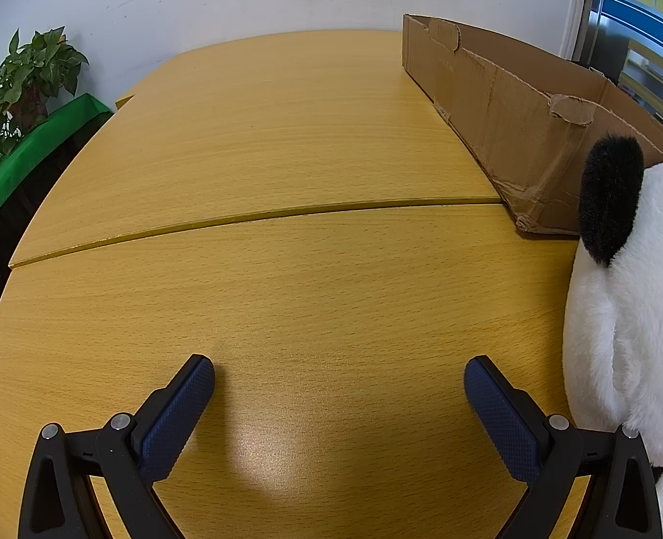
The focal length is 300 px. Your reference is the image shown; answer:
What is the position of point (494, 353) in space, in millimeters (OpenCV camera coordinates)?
(71, 37, 113)

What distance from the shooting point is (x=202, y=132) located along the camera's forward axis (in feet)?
0.78

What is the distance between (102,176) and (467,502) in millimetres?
348

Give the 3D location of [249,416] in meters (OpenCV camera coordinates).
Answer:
(-0.032, 0.056, 0.102)

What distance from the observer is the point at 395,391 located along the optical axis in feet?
0.35

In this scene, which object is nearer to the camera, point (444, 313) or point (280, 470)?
point (280, 470)

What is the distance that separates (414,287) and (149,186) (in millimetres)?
202

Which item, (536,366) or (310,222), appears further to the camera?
(310,222)

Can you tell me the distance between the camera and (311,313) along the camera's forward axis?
0.421 ft

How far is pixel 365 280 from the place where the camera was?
0.451ft

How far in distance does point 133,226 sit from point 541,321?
0.25 m

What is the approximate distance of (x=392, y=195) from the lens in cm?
17.3

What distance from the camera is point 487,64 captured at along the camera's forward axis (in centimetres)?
14.0

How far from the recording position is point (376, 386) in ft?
0.35

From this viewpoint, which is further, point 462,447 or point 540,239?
point 540,239

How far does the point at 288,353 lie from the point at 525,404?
9.0 cm

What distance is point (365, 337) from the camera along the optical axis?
0.396 ft
